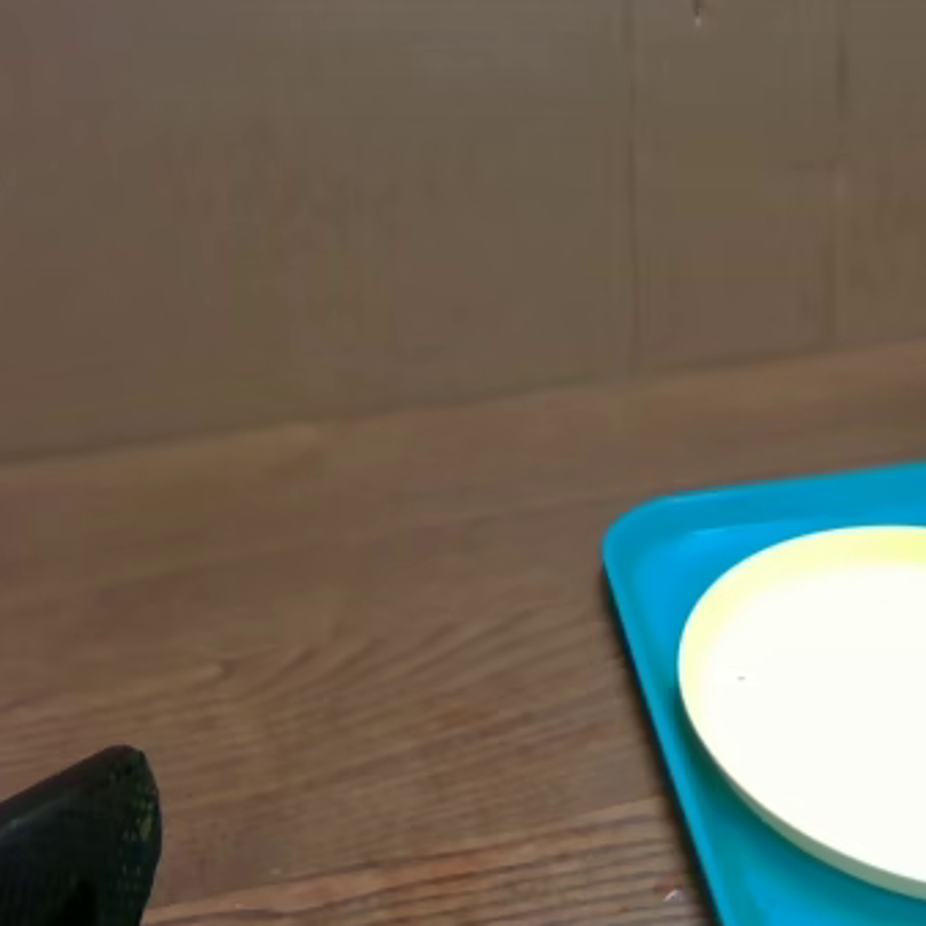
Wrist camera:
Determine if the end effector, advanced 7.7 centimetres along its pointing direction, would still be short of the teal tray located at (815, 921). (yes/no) Yes
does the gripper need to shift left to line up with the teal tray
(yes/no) No
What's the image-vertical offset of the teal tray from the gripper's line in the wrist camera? Down: 16 centimetres
